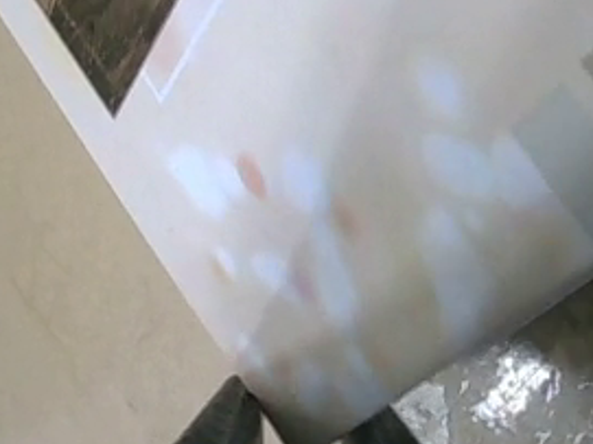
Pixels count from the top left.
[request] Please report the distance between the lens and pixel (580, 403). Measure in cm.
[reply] 14.1 cm.
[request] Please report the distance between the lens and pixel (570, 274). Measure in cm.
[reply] 9.3 cm.
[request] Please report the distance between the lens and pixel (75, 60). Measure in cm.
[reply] 14.2 cm.
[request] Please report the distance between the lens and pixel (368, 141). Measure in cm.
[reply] 10.7 cm.
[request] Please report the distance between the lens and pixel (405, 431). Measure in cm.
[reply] 11.3 cm.
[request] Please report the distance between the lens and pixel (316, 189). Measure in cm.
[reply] 11.4 cm.
